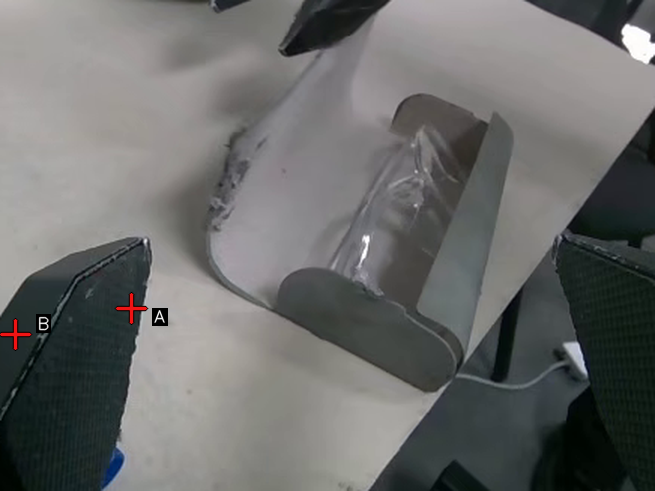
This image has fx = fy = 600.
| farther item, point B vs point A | Point A |
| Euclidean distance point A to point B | 3.1 cm |
